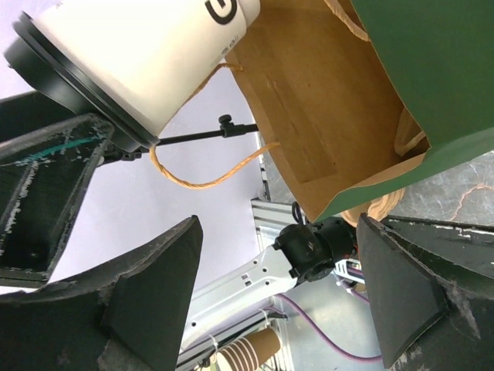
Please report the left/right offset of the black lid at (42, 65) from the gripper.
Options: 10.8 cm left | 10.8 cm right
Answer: 10.8 cm left
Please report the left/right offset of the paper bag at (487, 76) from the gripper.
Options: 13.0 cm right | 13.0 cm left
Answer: 13.0 cm right
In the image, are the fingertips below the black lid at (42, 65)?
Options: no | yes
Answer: yes
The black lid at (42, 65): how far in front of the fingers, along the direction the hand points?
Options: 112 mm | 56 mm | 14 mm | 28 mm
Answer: 56 mm
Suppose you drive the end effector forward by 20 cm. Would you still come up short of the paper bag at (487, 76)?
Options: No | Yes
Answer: No
